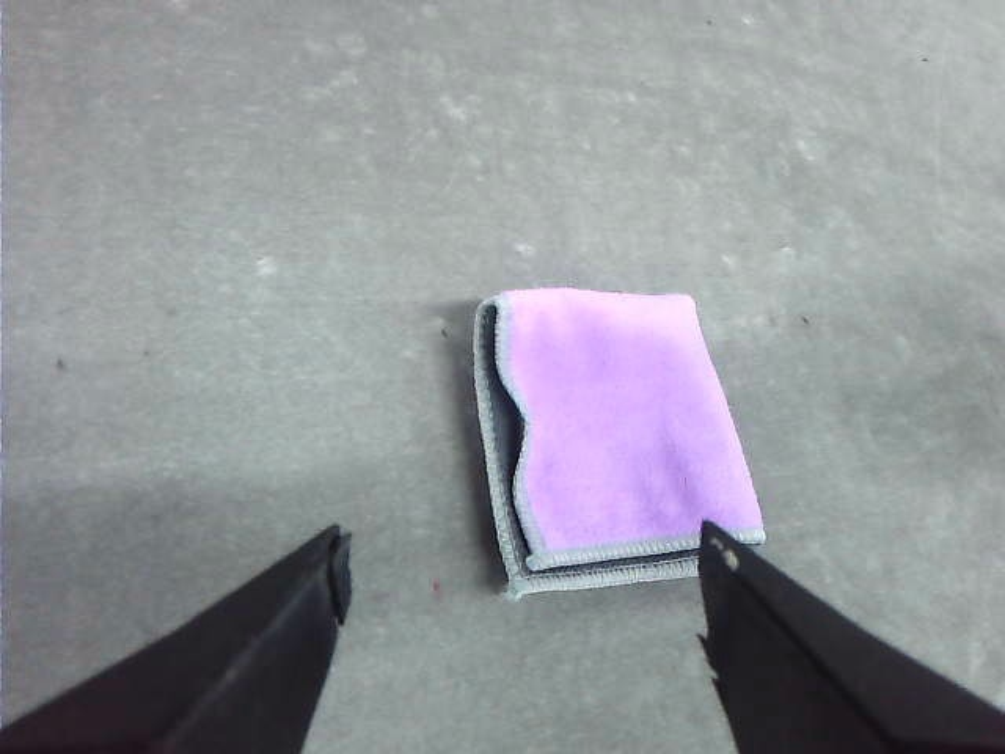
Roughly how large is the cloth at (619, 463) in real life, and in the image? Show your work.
Actual size: about 12.6 cm
Edge pixels: (594, 291), (637, 579)
Size in the image = sqrt((637 - 594)^2 + (579 - 291)^2) = 291 px
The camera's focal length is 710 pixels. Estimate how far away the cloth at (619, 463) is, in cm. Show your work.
Depth = focal length * actual size / size in the image = 710 * 12.6 / 291 = 30.7 cm
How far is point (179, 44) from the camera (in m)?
0.344
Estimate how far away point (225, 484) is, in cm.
26.5
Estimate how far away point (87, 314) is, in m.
0.274
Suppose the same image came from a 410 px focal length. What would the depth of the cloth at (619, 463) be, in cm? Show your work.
Depth = focal length * actual size / size in the image = 410 * 12.6 / 291 = 17.8 cm
